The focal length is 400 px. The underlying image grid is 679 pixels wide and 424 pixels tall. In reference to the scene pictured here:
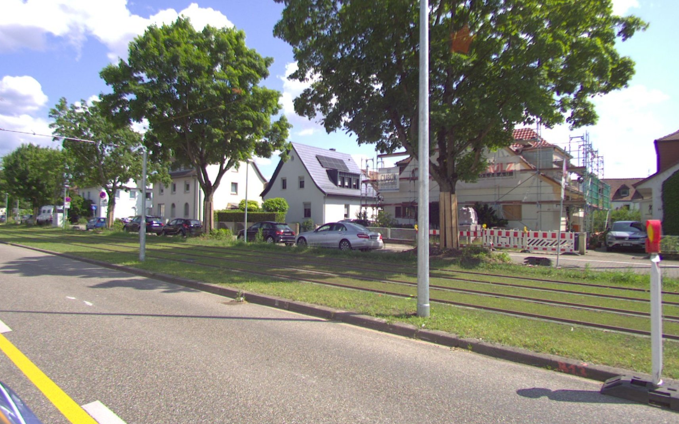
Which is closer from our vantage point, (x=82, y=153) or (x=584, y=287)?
(x=584, y=287)

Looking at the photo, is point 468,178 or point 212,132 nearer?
point 468,178

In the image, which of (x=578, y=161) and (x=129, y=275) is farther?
(x=578, y=161)

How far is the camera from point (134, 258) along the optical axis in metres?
14.4

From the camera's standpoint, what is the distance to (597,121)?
16.7m

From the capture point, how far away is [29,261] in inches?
504

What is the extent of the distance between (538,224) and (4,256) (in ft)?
91.6

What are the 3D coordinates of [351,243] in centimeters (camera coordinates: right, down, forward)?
(53, 141, 1817)

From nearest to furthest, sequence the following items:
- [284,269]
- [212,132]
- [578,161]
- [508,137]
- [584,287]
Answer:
[584,287] → [284,269] → [508,137] → [212,132] → [578,161]

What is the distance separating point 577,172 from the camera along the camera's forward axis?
2567 centimetres

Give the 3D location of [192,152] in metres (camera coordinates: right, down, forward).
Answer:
(-9.86, -3.87, 26.10)

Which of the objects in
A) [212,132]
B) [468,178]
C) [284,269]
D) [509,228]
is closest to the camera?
[284,269]

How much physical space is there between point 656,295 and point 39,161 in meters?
56.5

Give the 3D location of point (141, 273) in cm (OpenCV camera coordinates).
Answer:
(-522, 158, 1026)

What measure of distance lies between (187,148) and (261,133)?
5146mm

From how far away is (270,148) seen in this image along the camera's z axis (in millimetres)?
27522

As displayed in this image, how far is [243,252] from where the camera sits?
59.6ft

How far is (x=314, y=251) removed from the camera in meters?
17.3

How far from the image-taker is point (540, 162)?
84.4ft

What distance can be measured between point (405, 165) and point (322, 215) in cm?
922

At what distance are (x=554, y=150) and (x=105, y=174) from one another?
38779 millimetres

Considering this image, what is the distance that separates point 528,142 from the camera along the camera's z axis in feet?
86.1

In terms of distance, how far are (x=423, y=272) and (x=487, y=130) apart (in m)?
5.68
